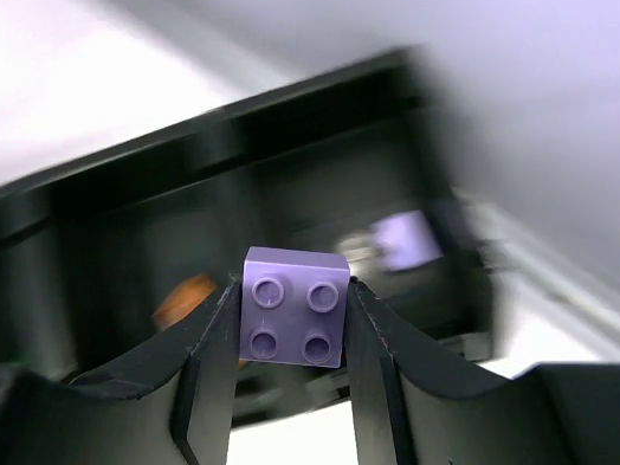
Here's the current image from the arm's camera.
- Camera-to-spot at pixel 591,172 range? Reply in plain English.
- 279 mm, roughly.
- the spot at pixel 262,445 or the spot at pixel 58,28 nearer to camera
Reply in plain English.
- The spot at pixel 262,445 is nearer.
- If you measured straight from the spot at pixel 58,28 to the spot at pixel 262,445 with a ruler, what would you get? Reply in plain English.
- The distance is about 367 mm.
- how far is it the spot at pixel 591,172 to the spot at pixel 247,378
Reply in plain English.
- The distance is about 238 mm.
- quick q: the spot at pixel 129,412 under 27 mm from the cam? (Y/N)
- N.
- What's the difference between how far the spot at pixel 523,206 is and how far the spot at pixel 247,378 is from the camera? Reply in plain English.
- Around 47 mm, I think.
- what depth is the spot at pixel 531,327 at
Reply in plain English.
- I'd estimate 307 mm.
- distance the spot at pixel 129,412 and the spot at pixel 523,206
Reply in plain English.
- 325 mm or so.
